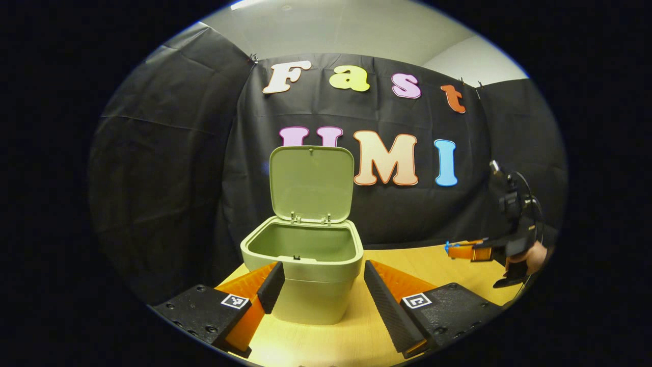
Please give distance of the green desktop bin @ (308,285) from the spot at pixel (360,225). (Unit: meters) 0.603 m
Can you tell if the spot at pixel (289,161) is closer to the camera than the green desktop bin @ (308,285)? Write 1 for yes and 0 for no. 0
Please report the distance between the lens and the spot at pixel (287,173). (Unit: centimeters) 33.6 cm
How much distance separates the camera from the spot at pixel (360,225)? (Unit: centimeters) 76.6 cm
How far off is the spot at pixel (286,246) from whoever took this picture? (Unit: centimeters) 37.5 cm
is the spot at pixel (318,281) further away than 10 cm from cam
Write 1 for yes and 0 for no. 1
